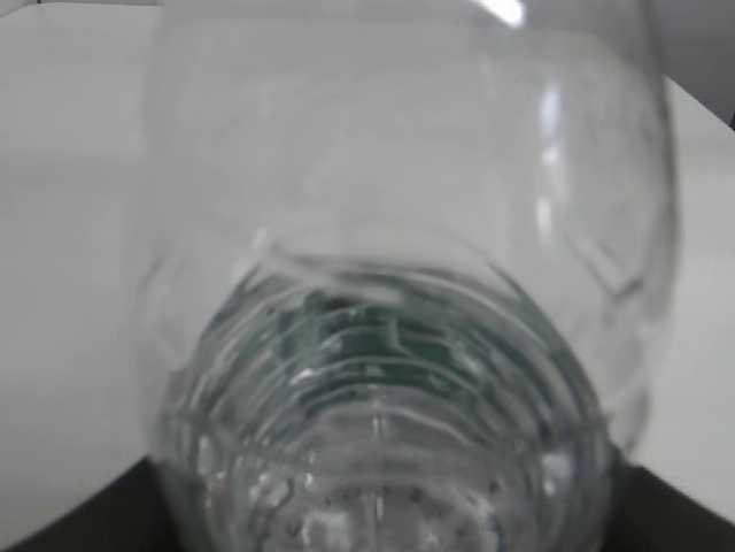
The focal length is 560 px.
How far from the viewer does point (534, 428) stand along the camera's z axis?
102 millimetres

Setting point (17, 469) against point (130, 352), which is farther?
point (130, 352)

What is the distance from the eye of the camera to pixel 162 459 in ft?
0.295

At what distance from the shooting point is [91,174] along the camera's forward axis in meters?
0.306

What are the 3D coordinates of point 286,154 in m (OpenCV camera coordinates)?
(-0.046, -0.058, 0.323)

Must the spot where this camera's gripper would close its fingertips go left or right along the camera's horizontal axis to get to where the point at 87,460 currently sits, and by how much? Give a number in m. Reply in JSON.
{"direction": "left", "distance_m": 0.089}

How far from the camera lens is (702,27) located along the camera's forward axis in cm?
54.6

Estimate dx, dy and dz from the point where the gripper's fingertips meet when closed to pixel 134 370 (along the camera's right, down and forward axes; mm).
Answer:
(-86, 6, 85)

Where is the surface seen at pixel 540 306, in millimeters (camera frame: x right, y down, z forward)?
(75, 22, 245)

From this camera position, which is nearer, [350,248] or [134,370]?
[134,370]

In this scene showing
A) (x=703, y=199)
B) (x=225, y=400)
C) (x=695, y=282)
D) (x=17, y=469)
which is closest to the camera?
(x=225, y=400)

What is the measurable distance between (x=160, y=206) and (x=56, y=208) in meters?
0.049

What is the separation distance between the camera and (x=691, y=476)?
0.574 feet

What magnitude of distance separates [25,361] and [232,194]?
0.403ft

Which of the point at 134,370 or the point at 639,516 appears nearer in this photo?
the point at 639,516

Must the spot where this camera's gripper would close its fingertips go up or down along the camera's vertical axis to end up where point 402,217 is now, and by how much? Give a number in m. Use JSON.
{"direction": "up", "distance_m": 0.055}

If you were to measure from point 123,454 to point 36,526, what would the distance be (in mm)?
28

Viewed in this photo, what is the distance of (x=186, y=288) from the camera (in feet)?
0.783

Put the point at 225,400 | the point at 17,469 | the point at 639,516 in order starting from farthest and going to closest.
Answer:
the point at 17,469 > the point at 225,400 > the point at 639,516

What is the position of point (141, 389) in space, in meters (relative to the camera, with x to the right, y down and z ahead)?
(-0.079, 0.046, 0.198)

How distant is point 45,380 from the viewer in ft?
0.656

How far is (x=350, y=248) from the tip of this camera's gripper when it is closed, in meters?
0.149

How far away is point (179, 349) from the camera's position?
0.212 m

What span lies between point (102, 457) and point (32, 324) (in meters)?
0.073

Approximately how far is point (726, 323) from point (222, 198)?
232 mm

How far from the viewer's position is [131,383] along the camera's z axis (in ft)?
0.655
